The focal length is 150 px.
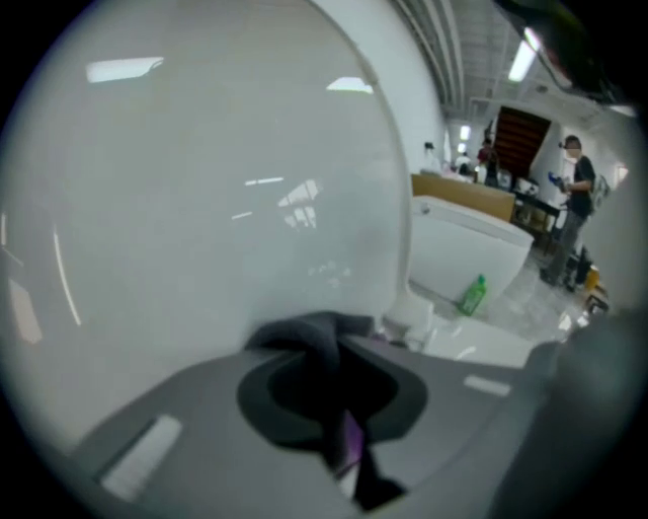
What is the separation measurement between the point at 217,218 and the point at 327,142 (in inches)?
4.08

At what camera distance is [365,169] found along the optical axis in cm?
14.1

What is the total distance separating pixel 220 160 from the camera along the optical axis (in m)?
0.06

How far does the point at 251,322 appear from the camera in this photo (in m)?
0.09

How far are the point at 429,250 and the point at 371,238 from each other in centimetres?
76.0

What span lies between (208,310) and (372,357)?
8.8 cm

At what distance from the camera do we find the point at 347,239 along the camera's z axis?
14.0 cm

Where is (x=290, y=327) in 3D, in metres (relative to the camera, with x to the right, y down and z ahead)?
(-0.022, 0.042, 0.089)

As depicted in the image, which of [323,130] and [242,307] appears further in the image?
[323,130]

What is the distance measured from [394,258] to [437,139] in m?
2.95

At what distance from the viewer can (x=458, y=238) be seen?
1.923ft

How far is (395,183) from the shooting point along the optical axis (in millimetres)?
175

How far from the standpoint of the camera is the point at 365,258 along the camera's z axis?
0.16 m

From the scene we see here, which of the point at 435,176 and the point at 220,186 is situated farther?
the point at 435,176

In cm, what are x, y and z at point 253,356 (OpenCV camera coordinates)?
(-3.6, 4.9, 6.6)

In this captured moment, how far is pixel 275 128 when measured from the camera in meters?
0.08

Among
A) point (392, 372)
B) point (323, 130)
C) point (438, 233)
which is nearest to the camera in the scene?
point (392, 372)
